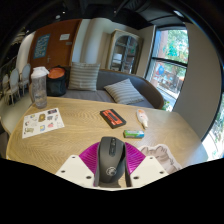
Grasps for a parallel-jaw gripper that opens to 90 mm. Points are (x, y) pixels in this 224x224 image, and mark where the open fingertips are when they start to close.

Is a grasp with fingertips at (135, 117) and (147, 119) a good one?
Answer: Yes

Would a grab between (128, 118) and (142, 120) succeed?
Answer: No

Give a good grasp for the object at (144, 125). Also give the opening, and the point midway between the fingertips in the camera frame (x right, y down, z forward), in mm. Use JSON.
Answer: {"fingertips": [[135, 115], [148, 120]], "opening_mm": 84, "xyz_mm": [170, 38, 482]}

